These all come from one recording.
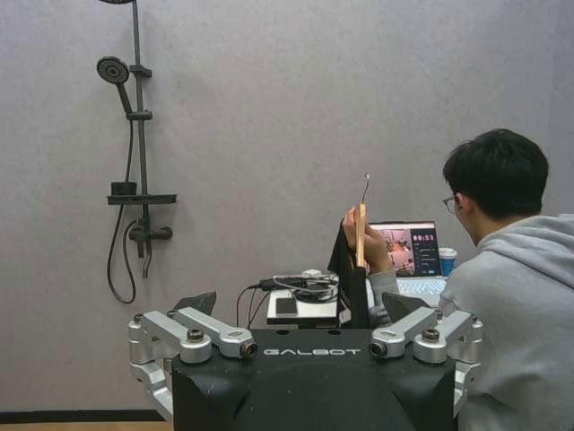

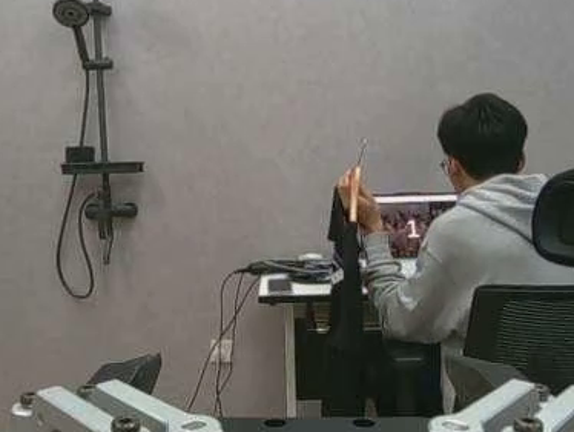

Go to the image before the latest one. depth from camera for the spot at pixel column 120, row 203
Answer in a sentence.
The camera is 137 centimeters from the spot at pixel column 120, row 203.
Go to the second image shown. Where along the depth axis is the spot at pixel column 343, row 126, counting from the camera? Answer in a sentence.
That's 203 centimeters.
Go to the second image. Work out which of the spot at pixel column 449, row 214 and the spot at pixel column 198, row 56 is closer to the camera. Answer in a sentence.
The nearer one is the spot at pixel column 449, row 214.
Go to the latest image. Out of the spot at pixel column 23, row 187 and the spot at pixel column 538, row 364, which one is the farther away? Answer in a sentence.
The spot at pixel column 23, row 187 sits farther back.
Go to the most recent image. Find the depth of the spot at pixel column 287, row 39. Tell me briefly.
Maybe 199 centimeters.
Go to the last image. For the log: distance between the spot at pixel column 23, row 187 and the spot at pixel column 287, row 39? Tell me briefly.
approx 116 centimeters
